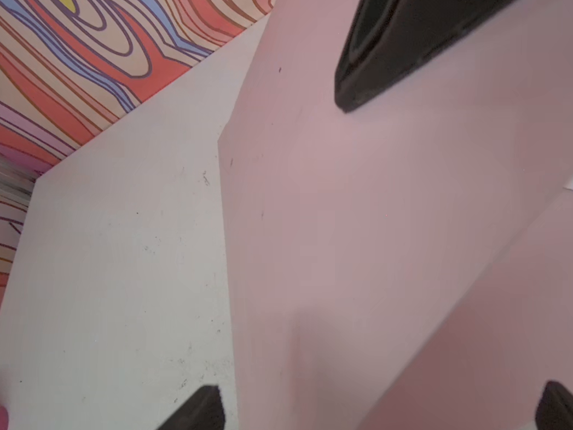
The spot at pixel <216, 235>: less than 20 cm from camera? No.
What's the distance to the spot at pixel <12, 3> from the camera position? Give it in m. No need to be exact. I'd estimate 0.52 m.
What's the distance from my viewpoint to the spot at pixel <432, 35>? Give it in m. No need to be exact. The camera is 0.07 m from the spot at pixel <432, 35>.
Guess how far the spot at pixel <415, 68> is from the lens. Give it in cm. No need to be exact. I'd say 8 cm.
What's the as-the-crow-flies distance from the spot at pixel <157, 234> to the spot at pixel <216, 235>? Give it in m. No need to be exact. It comes to 0.09 m.
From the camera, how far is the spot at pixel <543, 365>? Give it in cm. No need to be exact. Estimated at 17 cm.
